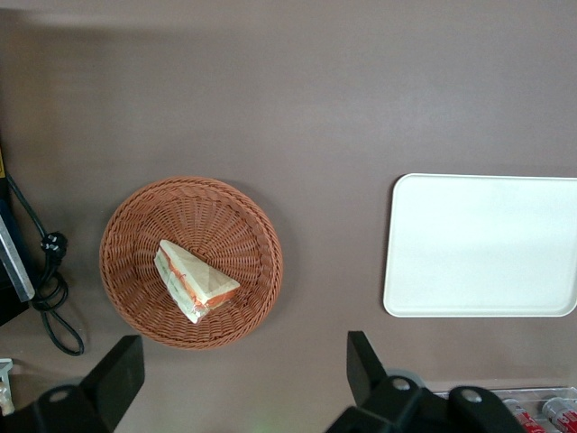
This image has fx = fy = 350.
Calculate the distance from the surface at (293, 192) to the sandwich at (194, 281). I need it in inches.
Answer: About 8.7 in.
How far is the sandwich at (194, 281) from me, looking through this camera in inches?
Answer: About 20.4 in.
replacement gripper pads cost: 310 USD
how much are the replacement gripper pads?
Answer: 310 USD
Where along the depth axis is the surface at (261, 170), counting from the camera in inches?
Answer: About 23.4 in.
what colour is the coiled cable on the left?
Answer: Black
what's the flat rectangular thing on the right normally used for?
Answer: Serving or carrying items
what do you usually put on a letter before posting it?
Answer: A stamp
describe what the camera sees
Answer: A wedge sandwich sits in a round wicker basket on a grey-brown surface, with a white tray to the right, a black cable on the left and dark gripper parts at the bottom edge.
